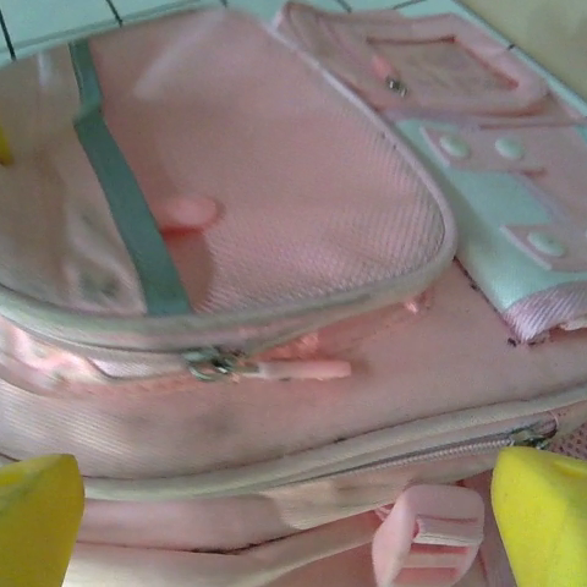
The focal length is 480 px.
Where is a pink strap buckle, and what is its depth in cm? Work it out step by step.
Location: (427, 541)
Endpoints: (374, 536), (482, 536)
Apparent size = 482 − 374 = 108 px
Actual size ≈ 3.2 cm
Depth = focal length × actual size / apparent size = 480 × 3.2 / 108 = 14.2 cm
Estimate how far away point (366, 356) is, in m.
0.142
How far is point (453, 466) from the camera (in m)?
0.144
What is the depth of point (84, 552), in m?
0.128
